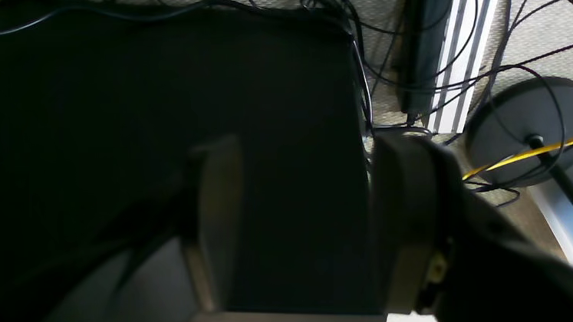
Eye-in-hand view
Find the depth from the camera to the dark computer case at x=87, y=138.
about 355 millimetres
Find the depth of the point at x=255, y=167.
about 329 millimetres
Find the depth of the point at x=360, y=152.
about 349 millimetres
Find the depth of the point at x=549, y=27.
about 617 millimetres
